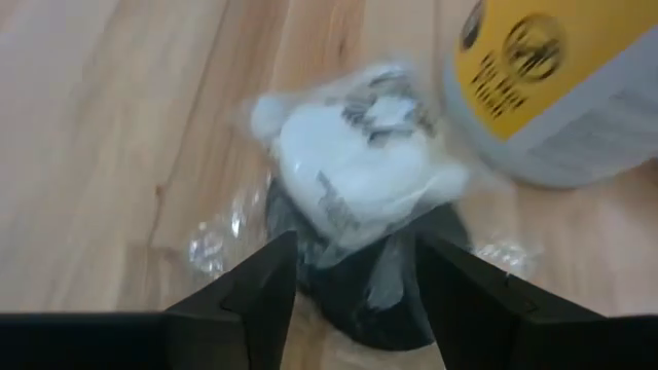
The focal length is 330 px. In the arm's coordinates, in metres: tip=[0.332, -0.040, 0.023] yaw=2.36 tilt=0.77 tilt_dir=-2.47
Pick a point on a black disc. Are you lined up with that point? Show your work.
Black disc: at (370, 293)
Where the gripper would land if lowered straight down: (356, 253)
Error right in the picture ≈ 0.007 m
Error up in the picture ≈ -0.013 m
Picture right, in the arm's axes = (cos(yaw), sin(yaw)) = (cos(2.36), sin(2.36)) = (-0.710, 0.704)
Picture up, in the arm's axes = (-sin(yaw), cos(yaw)) = (-0.704, -0.710)
Move = error right * picture right + error up * picture up = 0.007 * (-0.710, 0.704) + (-0.013) * (-0.704, -0.710) = (0.004, 0.014) m
Target = tip + move = (0.332, -0.040) + (0.004, 0.014) = (0.336, -0.026) m
Length of the move = sqrt(0.004^2 + 0.014^2) = 0.015 m
Lined up (within 0.02 m)? 0.015 < 0.02, so yes
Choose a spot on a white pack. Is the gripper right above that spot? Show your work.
White pack: at (355, 175)
Where the gripper would land if lowered straight down: (356, 253)
Error right in the picture ≈ -0.001 m
Error up in the picture ≈ 0.025 m
Picture right, in the arm's axes = (cos(yaw), sin(yaw)) = (cos(2.36), sin(2.36)) = (-0.710, 0.704)
Picture up, in the arm's axes = (-sin(yaw), cos(yaw)) = (-0.704, -0.710)
Move = error right * picture right + error up * picture up = -0.001 * (-0.710, 0.704) + 0.025 * (-0.704, -0.710) = (-0.017, -0.018) m
Target = tip + move = (0.332, -0.040) + (-0.017, -0.018) = (0.315, -0.058) m
Length of the move = sqrt((-0.017)^2 + (-0.018)^2) = 0.025 m
Lined up (within 0.02 m)? 0.025 >= 0.02, so no
